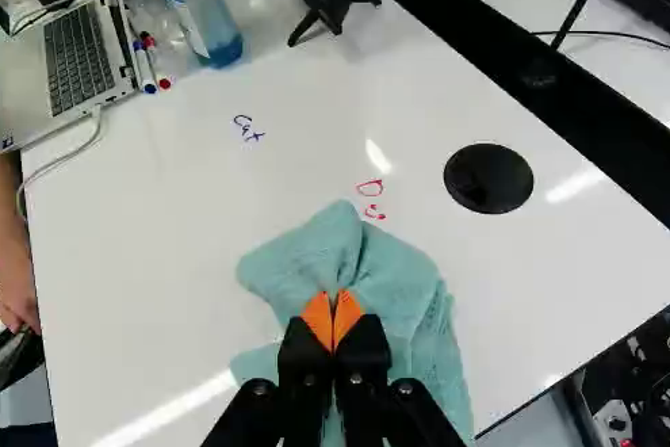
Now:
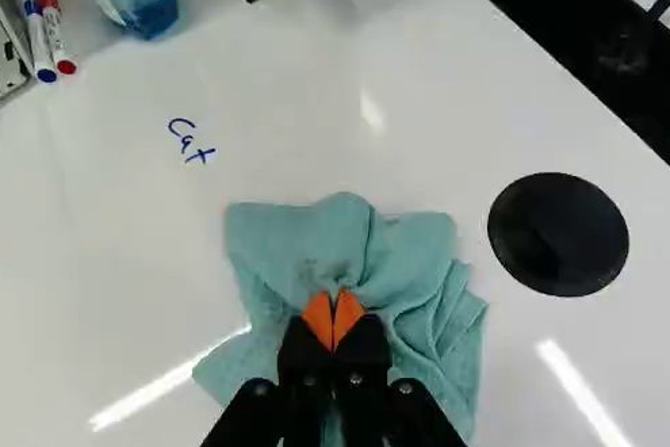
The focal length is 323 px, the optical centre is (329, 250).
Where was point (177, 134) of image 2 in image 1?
[240, 124]
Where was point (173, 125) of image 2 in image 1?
[237, 119]
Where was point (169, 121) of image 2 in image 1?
[234, 117]
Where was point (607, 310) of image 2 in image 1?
[517, 220]
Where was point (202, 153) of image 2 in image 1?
[256, 135]
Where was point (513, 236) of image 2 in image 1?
[459, 175]
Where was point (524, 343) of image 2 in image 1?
[464, 240]
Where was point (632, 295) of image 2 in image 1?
[535, 212]
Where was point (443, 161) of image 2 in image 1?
[415, 138]
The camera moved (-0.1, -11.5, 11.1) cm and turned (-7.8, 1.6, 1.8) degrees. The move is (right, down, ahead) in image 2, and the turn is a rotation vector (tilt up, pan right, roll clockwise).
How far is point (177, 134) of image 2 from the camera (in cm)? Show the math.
Match in image 1: (240, 124)
Lens distortion: small
Without the rotation = (240, 124) rotated by (7.8, -1.6, -1.8) degrees = (219, 72)
Parallax in y = 72 - 134 = -62 px
Pixels from centre = 72 - 250 = -178 px
Depth = (focal length * move down - pixels from centre * move ahead) / parallax = (323 * (-11.5) - (-178) * 11.1) / (-62) = (-3714.5 - (-1975.8)) / (-62) = -1738.7 / (-62) = 28.0 cm
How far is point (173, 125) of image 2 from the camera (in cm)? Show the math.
Match in image 1: (237, 119)
Lens distortion: small
Without the rotation = (237, 119) rotated by (7.8, -1.6, -1.8) degrees = (215, 66)
Parallax in y = 66 - 125 = -59 px
Pixels from centre = 66 - 250 = -184 px
Depth = (focal length * move down - pixels from centre * move ahead) / parallax = (323 * (-11.5) - (-184) * 11.1) / (-59) = (-3714.5 - (-2042.4)) / (-59) = -1672.1 / (-59) = 28.3 cm
